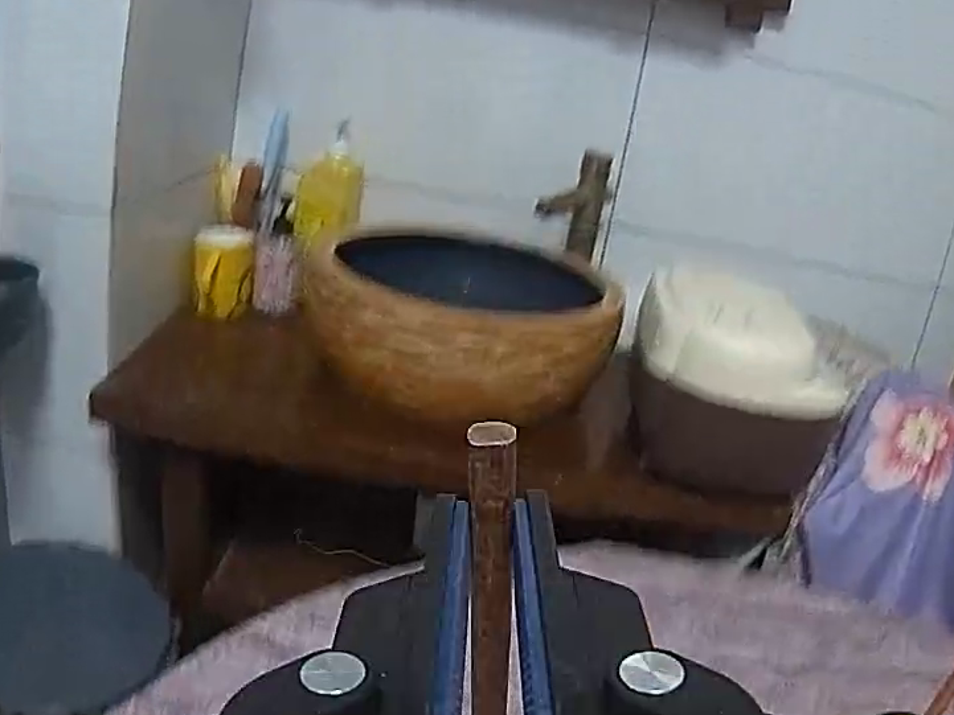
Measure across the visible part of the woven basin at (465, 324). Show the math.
Physical size ≈ 36.3 cm
Edges: (297, 300), (609, 358)
Size in pixels = sqrt((609 - 297)^2 + (358 - 300)^2) = 317 px
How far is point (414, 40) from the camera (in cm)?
114.2
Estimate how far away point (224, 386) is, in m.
0.893
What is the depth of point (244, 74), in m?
1.157
